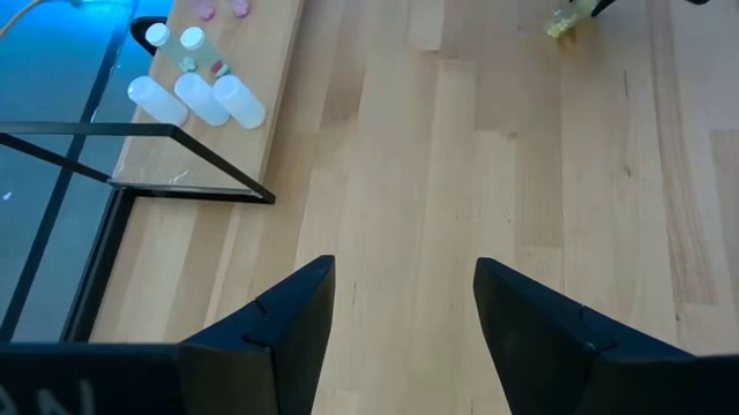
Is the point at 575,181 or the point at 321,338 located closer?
the point at 321,338

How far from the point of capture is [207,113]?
41.7 cm

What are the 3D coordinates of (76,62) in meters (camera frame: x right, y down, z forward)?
(-1.516, -0.759, 1.890)

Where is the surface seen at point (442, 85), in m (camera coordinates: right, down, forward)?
(0.086, -0.153, 0.456)

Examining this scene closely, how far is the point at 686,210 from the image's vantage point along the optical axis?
0.363 meters

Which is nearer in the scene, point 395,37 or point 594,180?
point 594,180

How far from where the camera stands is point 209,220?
461 mm

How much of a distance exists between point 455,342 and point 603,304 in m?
0.144

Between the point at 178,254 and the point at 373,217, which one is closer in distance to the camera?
the point at 373,217

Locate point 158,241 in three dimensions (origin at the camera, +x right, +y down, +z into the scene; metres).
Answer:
(-0.268, 0.038, 0.465)

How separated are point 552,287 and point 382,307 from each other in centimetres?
17.0

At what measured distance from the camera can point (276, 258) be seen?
0.429 m

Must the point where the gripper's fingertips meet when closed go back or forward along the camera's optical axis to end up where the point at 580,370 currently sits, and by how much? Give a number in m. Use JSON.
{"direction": "back", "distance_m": 0.050}

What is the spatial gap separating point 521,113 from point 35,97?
240.7cm

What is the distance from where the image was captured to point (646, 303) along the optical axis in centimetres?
34.5

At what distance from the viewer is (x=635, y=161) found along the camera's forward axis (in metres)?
0.385

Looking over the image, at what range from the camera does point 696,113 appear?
388 mm

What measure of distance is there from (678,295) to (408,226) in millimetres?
261

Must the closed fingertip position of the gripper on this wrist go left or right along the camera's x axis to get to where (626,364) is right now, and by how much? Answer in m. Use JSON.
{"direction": "right", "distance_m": 0.024}

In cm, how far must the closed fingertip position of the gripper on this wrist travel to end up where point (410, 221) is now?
30.4

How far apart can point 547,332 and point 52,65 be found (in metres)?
2.630

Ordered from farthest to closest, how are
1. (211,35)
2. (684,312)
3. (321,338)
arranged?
(211,35) → (684,312) → (321,338)

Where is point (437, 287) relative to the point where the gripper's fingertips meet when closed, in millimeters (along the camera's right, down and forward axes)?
(56, 60, 276)

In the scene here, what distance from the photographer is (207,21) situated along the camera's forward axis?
0.499 meters

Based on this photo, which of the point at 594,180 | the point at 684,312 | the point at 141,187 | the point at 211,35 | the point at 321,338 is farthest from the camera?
the point at 211,35

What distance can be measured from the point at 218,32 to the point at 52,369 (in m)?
0.549

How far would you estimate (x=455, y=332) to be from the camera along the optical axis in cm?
36.9
